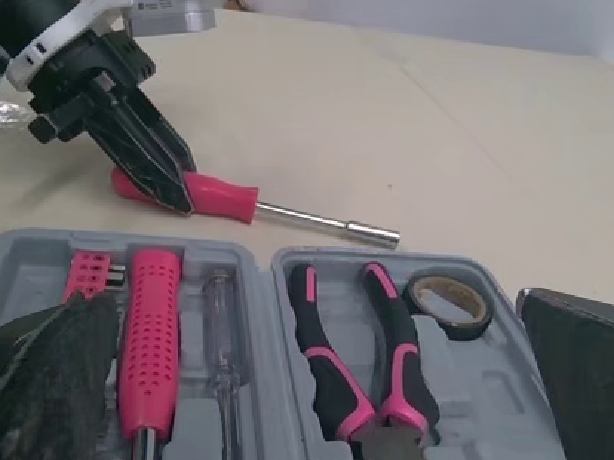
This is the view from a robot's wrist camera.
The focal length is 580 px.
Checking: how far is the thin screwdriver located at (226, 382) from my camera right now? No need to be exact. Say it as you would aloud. twenty-three centimetres
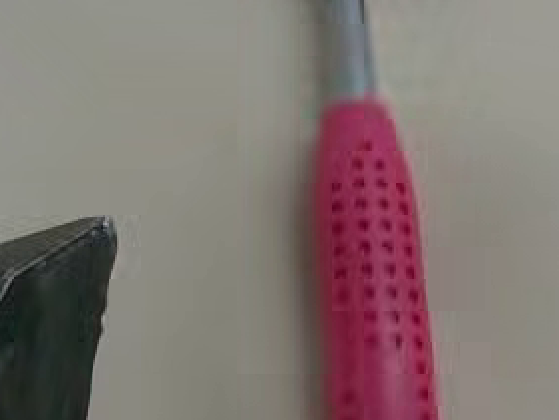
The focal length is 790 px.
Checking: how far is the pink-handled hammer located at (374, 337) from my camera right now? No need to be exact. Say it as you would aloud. fourteen centimetres
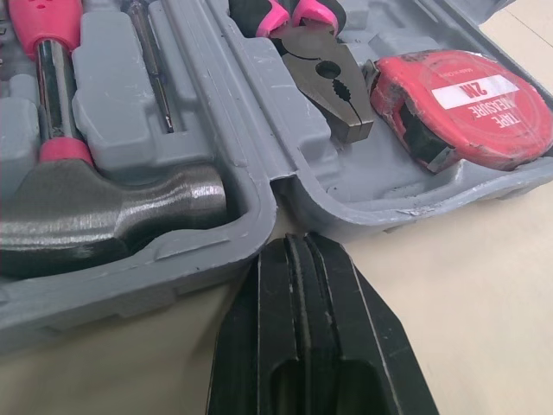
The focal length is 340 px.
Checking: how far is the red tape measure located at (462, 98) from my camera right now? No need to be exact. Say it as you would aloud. twelve centimetres
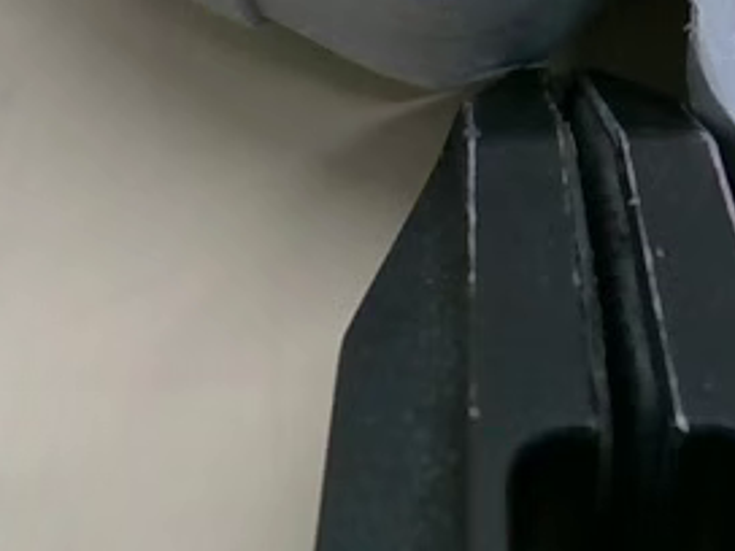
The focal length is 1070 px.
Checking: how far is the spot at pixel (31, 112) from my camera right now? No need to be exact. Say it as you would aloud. eleven centimetres
